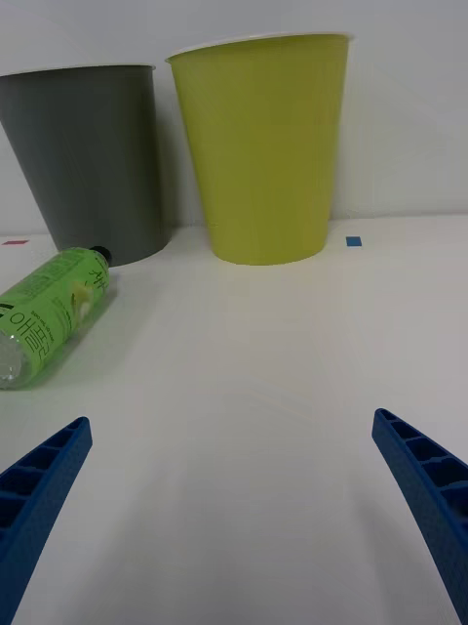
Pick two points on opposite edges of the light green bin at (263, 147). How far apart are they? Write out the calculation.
True size: about 22.9 cm
Opposite edges: (257, 36), (269, 264)
Size in pixels = sqrt((269 - 257)^2 + (264 - 36)^2) = 228 px
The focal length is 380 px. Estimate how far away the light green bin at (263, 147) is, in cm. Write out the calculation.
Depth = focal length * true size / size in pixels = 380 * 22.9 / 228 = 38.2 cm
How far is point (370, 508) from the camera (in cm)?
18.8
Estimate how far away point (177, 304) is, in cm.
40.2
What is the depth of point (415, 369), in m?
0.275
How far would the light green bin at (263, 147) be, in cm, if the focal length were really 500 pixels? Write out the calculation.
Depth = focal length * true size / size in pixels = 500 * 22.9 / 228 = 50.2 cm
